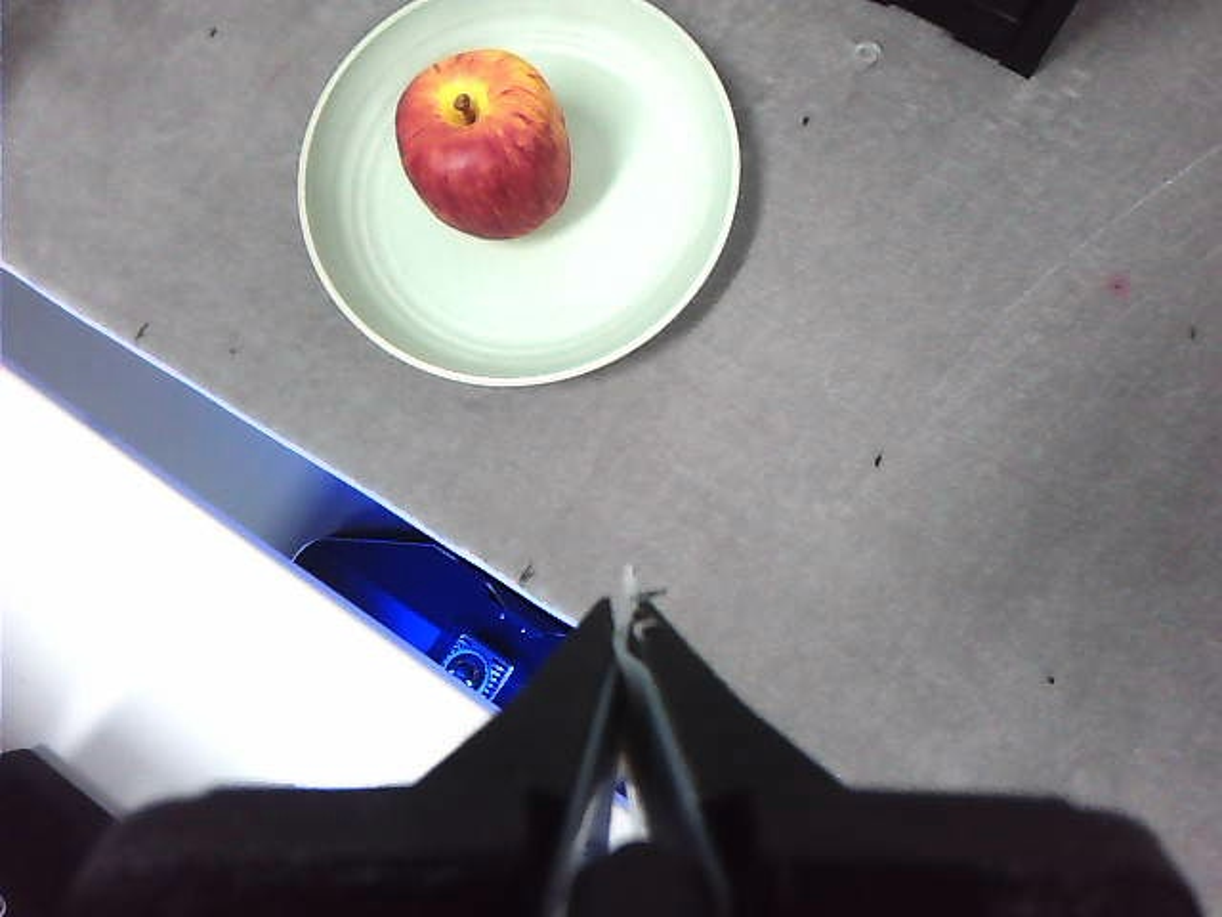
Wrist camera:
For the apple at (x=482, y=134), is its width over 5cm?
yes
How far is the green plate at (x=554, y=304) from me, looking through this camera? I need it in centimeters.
39.4
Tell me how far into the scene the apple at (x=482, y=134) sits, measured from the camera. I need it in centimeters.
33.9
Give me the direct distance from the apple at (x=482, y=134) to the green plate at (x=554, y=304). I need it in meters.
0.083
